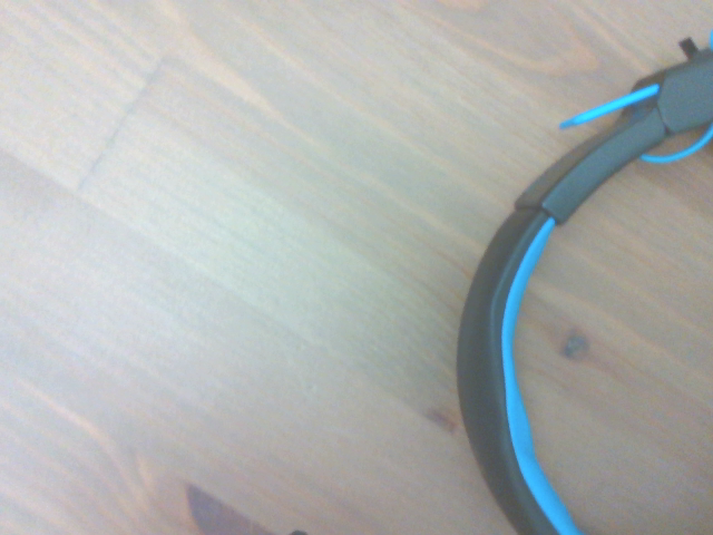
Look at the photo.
What depth would a depth sensor at the camera report for point 682,498 (centimetres)? Round it.

20

how far apart point 682,498 and point 169,260
I need it in centimetres. Round it.

16

How far is point 174,425 to point 269,319 (centimetres)? Round it.

4

Range to point 269,319 (centimetres)? Round it.

18

